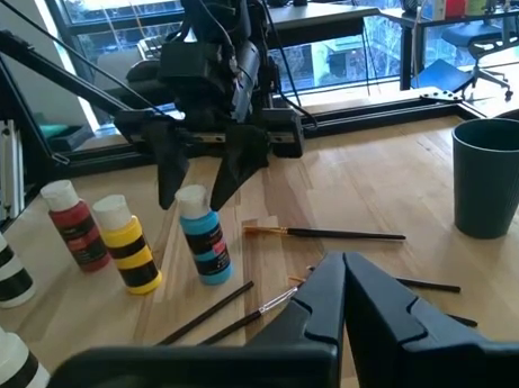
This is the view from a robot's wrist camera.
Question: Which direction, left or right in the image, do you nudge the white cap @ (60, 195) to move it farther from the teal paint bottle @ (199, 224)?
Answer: left

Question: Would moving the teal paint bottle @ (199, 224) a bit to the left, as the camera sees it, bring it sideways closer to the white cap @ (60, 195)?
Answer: yes

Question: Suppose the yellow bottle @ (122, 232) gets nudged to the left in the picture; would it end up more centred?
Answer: no

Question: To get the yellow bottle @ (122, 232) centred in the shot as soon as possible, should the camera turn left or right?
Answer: left

